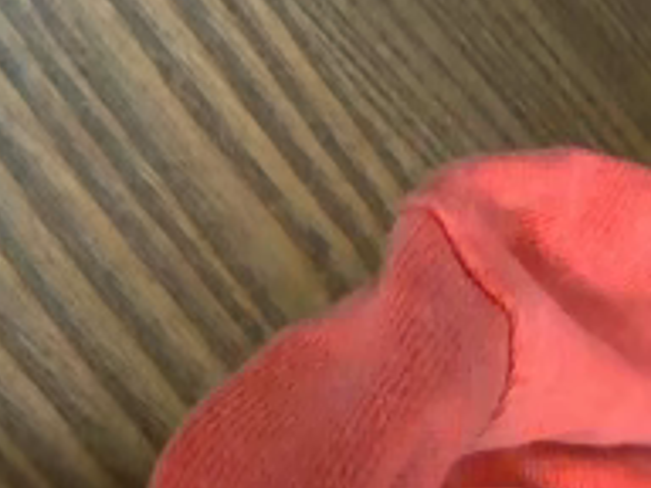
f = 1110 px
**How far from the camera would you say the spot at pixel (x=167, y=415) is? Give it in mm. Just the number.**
156

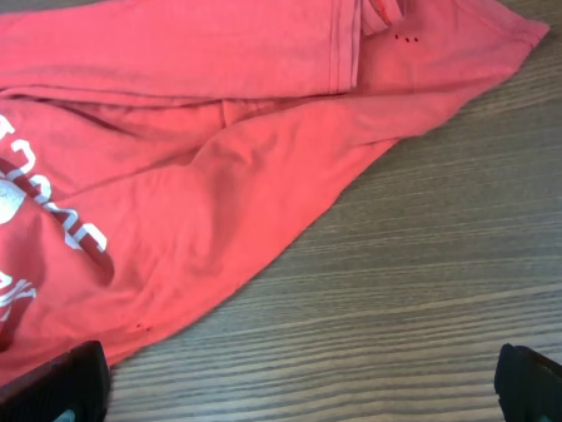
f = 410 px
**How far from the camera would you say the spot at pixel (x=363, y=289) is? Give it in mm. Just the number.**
282

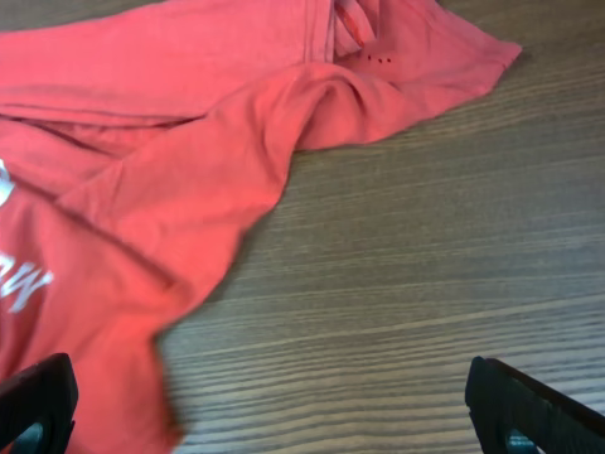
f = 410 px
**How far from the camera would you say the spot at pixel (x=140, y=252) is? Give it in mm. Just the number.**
308

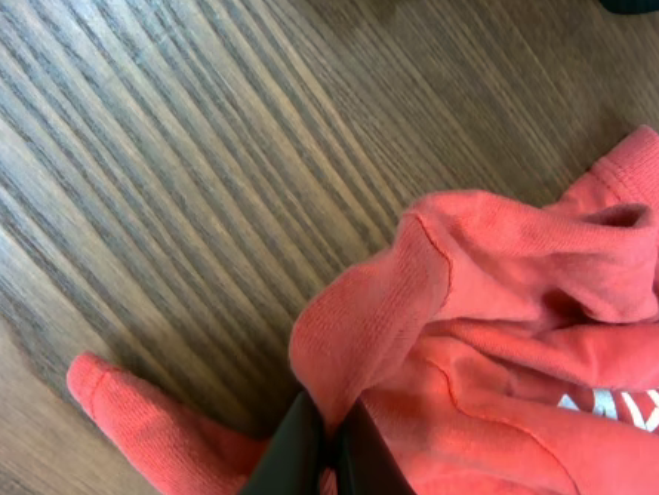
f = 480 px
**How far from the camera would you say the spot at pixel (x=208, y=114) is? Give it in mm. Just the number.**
141

